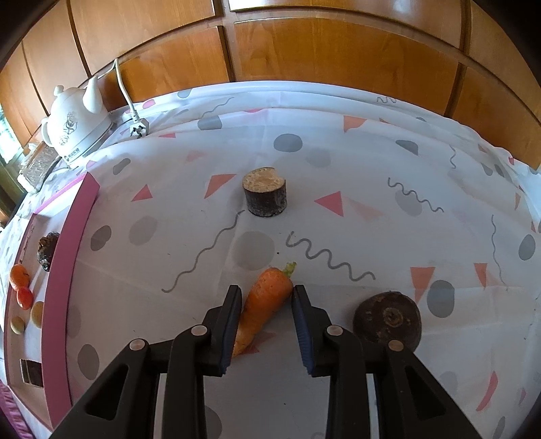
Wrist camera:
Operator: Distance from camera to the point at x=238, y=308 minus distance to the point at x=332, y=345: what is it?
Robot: It's 0.035m deeper.
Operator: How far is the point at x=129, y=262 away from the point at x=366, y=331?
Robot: Approximately 0.177m.
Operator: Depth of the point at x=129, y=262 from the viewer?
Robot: Around 0.145m.
